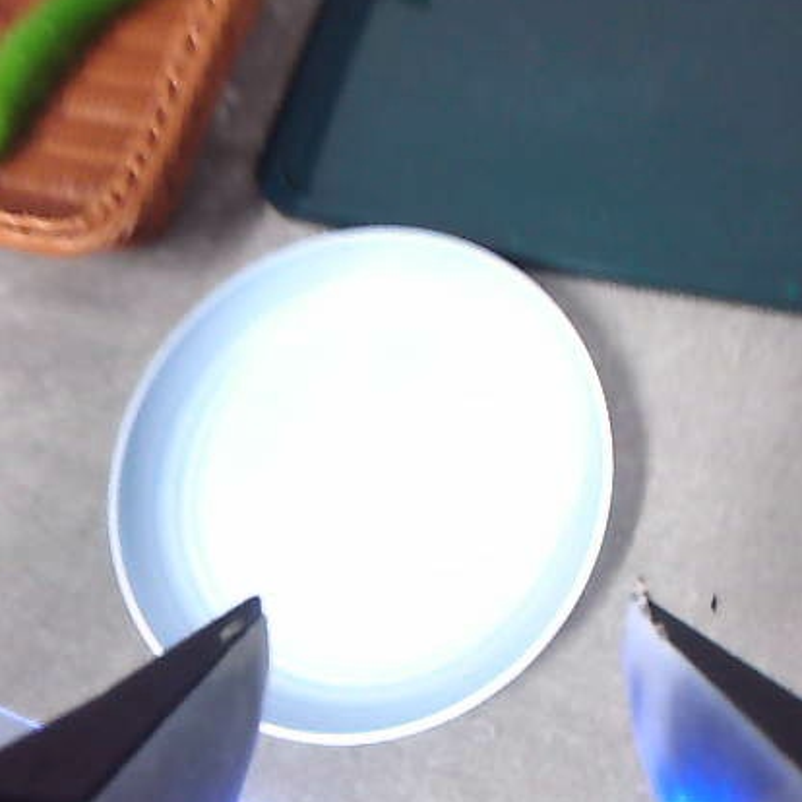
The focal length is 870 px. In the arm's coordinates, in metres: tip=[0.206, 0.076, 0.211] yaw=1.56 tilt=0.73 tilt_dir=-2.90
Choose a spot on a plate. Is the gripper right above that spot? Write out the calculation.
Plate: pixel (365, 475)
Spot straight below the gripper: (569, 718)
Error right in the image ≈ -0.079 m
Error up in the image ≈ 0.093 m
Image right, in the arm's axes = (cos(yaw), sin(yaw)) = (cos(1.56), sin(1.56)) = (0.011, 1.000)
Image up, in the arm's axes = (-sin(yaw), cos(yaw)) = (-1.000, 0.011)
Move = error right · image right + error up · image up = -0.079 · (0.011, 1.000) + 0.093 · (-1.000, 0.011) = (-0.094, -0.078) m
Goal = tip + move = (0.206, 0.076) + (-0.094, -0.078) = (0.112, -0.002) m
Length of the move = √((-0.094)² + (-0.078)²) = 0.122 m
Lined up (within 0.02 m)? 0.122 ≥ 0.02, so no
